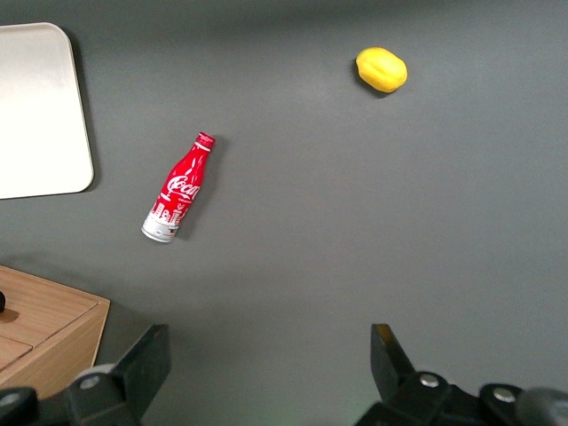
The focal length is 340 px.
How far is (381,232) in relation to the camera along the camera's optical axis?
592 millimetres

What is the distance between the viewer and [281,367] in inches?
24.96

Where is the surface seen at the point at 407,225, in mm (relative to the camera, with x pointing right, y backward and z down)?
(207, -590, 22)

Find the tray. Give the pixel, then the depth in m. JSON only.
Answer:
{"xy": [40, 106], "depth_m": 0.557}

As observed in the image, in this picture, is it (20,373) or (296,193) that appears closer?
(20,373)

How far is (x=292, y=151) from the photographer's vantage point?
57.0 cm

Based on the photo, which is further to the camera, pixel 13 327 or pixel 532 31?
pixel 532 31

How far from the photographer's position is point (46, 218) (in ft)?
1.933

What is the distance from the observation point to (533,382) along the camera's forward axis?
0.638m

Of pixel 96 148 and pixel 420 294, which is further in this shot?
pixel 420 294

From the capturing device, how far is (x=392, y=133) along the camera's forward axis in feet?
1.851

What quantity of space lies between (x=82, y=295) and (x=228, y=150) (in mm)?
363

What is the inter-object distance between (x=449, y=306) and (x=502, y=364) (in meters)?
0.159

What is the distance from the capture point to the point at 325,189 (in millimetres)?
580

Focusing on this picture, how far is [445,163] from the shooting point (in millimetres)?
572

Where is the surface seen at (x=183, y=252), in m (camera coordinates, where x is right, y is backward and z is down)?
(-0.184, -0.599, 0.069)

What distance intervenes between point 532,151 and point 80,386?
684 mm

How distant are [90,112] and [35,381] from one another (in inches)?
16.05
